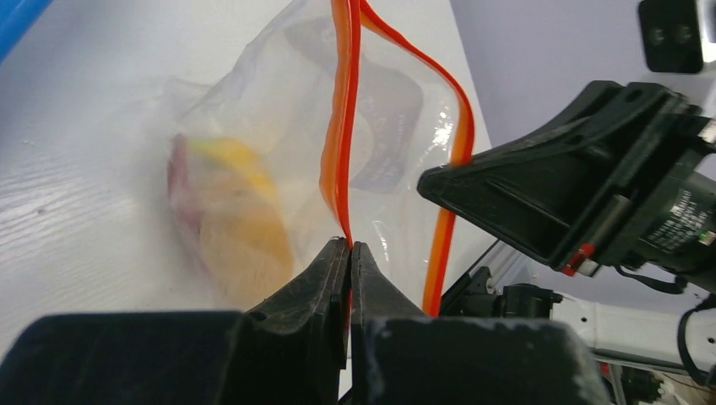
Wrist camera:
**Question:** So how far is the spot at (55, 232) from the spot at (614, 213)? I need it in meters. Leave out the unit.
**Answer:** 0.359

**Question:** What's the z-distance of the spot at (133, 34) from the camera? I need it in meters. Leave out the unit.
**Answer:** 0.312

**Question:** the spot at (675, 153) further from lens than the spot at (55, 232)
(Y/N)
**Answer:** N

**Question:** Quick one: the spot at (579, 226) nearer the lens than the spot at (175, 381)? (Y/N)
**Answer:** N

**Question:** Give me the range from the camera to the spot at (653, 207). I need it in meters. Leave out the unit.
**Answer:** 0.173

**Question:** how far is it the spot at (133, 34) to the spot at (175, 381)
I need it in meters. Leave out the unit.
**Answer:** 0.374

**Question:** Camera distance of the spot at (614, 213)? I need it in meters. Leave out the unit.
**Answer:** 0.179

